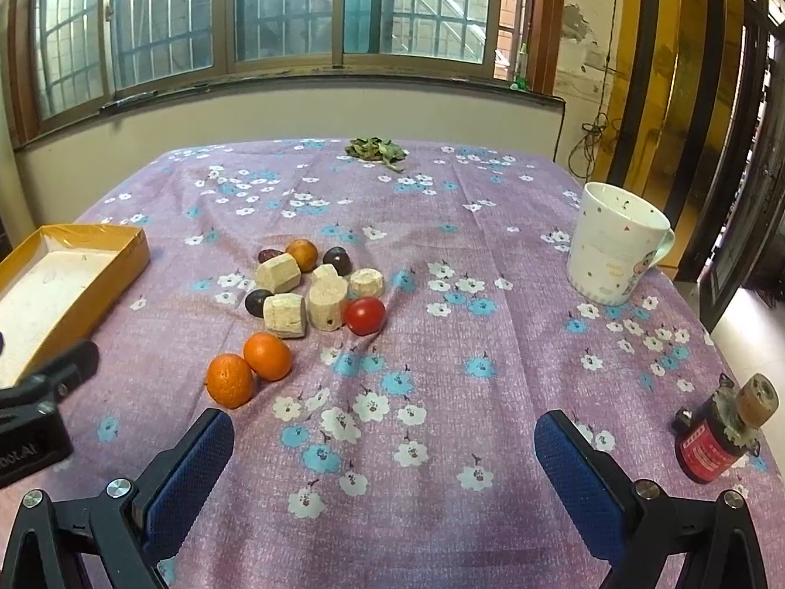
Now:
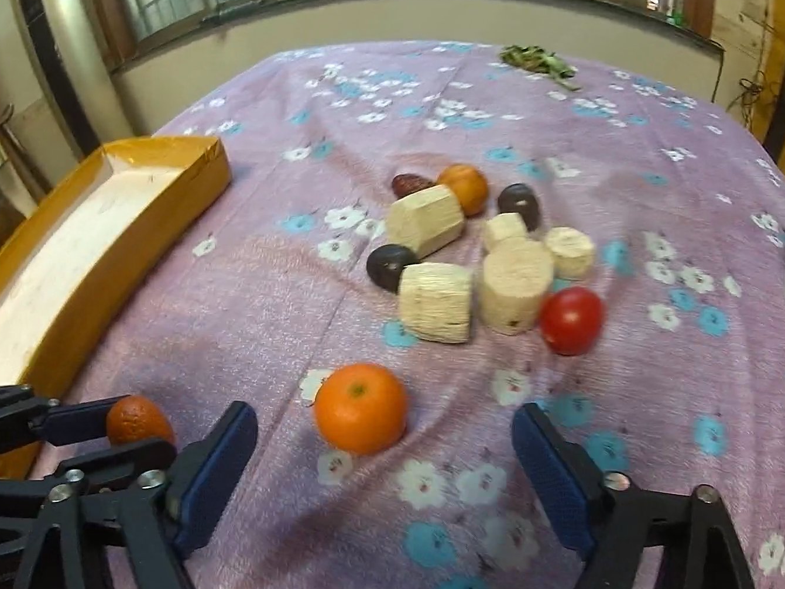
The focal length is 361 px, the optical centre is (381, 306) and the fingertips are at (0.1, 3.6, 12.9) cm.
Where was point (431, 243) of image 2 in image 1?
[281, 287]
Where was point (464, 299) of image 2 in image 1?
[297, 309]
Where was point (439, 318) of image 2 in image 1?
[285, 321]
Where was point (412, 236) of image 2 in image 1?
[270, 284]
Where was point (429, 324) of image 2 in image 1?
[280, 325]
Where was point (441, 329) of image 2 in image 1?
[287, 327]
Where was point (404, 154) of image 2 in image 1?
[266, 237]
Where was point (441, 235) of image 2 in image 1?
[287, 282]
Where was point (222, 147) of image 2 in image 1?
[144, 234]
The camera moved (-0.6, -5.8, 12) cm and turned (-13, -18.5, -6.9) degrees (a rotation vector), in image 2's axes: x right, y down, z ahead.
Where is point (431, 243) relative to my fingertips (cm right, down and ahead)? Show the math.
Match in image 1: (281, 287)
Lens distortion: small
With the camera's turn undone = (281, 287) rotated by (13, 18.5, 6.9) degrees = (407, 199)
Disparity in y = 199 − 243 = -44 px
Pixels from centre = 199 − 306 = -107 px
Depth = (focal length × move down − pixels from centre × move ahead) / disparity = (361 × (-5.8) − (-107) × 12) / (-44) = (-2093.8 − (-1284)) / (-44) = -809.8 / (-44) = 18.4 cm
Right of the camera = (x − centre x) × depth / focal length = (431 − 381) × 18.4 / 361 = 2.5 cm
Down from the camera = (y − centre y) × depth / focal length = (243 − 306) × 18.4 / 361 = -3.2 cm
From the fingertips = (right, down, depth) − fingertips = (2.5, -3.2, 18.4) − (0.1, 3.6, 12.9) = (2.4, -6.8, 5.5) cm
Would the fingertips close on that exact spot? no
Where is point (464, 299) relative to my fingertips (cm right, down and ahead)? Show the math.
Match in image 1: (297, 309)
Lens distortion: small
With the camera's turn undone = (297, 309) rotated by (13, 18.5, 6.9) degrees = (420, 223)
Disparity in y = 223 − 299 = -76 px
Pixels from centre = 223 − 306 = -83 px
Depth = (focal length × move down − pixels from centre × move ahead) / disparity = (361 × (-5.8) − (-83) × 12) / (-76) = (-2093.8 − (-996)) / (-76) = -1097.8 / (-76) = 14.4 cm
Right of the camera = (x − centre x) × depth / focal length = (464 − 381) × 14.4 / 361 = 3.3 cm
Down from the camera = (y − centre y) × depth / focal length = (299 − 306) × 14.4 / 361 = -0.3 cm
From the fingertips = (right, down, depth) − fingertips = (3.3, -0.3, 14.4) − (0.1, 3.6, 12.9) = (3.2, -3.9, 1.5) cm
Would the fingertips close on that exact spot? no
